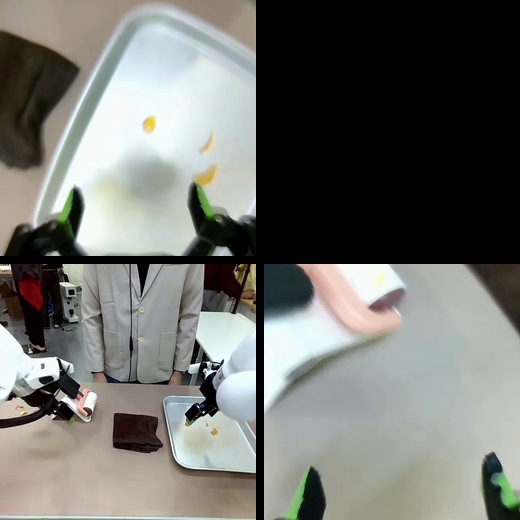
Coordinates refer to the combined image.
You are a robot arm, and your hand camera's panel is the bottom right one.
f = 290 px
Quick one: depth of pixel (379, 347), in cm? Roughly 24.3 centimeters.
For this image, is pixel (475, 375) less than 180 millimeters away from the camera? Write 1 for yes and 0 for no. 0
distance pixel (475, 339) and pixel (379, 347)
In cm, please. Approximately 8.8 centimeters.
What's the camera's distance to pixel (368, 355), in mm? That's 242 millimeters.
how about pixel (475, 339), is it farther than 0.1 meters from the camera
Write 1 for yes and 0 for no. 1
